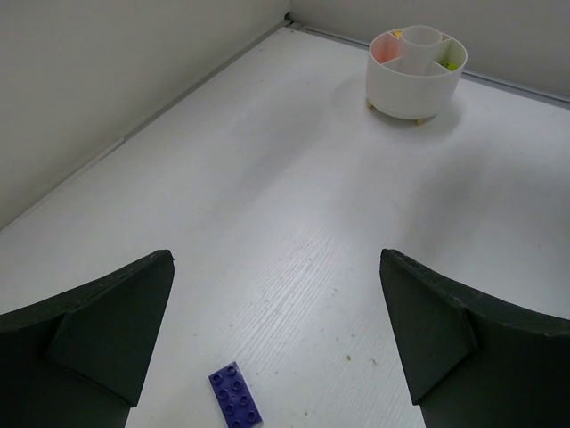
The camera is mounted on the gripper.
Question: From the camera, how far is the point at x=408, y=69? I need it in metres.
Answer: 0.544m

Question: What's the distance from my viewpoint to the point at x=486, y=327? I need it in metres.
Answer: 0.071m

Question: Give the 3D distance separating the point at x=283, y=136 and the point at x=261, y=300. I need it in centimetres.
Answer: 28.9cm

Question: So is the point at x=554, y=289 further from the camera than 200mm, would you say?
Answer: Yes

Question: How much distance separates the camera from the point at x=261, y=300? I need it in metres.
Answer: 0.414m

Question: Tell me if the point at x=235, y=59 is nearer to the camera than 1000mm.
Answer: Yes

